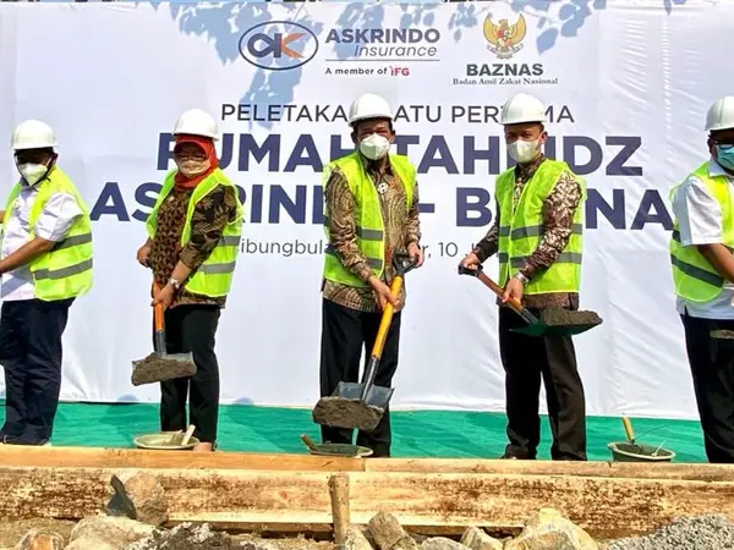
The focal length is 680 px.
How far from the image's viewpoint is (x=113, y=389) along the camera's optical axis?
4.49m

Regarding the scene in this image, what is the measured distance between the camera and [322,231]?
14.7ft

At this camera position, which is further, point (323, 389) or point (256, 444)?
point (256, 444)

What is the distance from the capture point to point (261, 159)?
457 centimetres

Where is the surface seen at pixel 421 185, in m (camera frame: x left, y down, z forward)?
(-0.36, -0.59, 4.47)

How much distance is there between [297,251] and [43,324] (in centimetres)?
172

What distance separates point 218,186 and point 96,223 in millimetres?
2116

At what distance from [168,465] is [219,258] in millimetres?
930

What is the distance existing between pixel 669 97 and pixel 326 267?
276 cm

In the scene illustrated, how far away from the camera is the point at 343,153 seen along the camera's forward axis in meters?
4.54

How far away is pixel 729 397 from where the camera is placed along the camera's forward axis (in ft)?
7.93

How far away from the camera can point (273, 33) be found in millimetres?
4660

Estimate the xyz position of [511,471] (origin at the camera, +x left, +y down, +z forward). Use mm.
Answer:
(-462, 626, 2155)

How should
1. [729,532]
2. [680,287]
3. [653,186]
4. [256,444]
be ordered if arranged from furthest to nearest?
[653,186] > [256,444] > [680,287] > [729,532]

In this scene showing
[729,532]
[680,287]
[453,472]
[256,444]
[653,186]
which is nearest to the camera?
[729,532]

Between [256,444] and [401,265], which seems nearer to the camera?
[401,265]

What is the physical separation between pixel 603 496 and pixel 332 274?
147 cm

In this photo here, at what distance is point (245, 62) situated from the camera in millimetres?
4654

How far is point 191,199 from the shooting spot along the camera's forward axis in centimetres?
284

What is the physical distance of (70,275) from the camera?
3181 millimetres

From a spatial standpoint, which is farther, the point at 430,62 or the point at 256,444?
the point at 430,62

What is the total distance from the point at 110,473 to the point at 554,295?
68.0 inches

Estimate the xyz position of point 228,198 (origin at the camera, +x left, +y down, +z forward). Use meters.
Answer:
(0.57, -0.31, 2.84)
